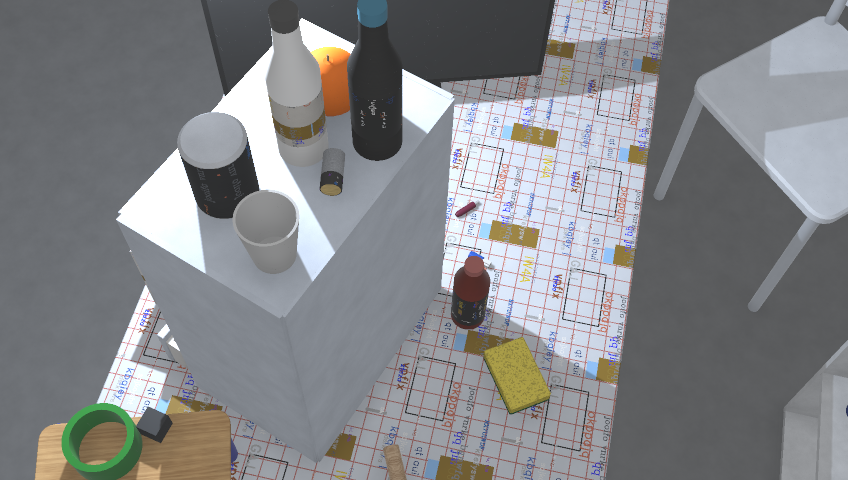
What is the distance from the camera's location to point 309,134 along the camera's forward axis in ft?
3.661

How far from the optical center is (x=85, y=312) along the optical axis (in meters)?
2.420

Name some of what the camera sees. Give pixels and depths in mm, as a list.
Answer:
- battery (332, 172): 1132 mm

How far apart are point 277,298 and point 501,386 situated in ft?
1.888

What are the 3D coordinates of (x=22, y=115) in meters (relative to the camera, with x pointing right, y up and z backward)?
(-1.101, 0.341, -2.713)

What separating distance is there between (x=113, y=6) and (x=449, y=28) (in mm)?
1614

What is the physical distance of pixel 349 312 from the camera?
126.9 cm

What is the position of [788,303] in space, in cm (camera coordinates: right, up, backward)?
(90.9, -15.8, -246.7)

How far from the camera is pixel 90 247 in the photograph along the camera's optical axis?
2511 millimetres

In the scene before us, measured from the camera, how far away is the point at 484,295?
1.538m

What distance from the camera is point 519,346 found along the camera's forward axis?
5.209ft

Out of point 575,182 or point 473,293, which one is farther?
point 575,182

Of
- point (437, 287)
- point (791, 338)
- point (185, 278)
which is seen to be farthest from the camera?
point (791, 338)

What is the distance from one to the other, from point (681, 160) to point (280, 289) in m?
1.827

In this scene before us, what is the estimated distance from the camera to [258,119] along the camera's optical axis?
3.936ft

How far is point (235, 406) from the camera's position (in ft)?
5.003

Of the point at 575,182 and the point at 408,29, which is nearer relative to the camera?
the point at 408,29

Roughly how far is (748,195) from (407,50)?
130.1cm
